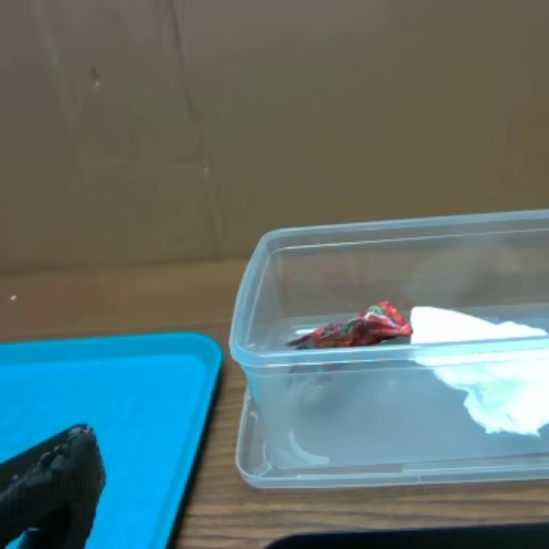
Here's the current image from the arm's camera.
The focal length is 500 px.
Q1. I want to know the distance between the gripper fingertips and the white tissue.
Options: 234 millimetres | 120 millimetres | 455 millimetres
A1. 234 millimetres

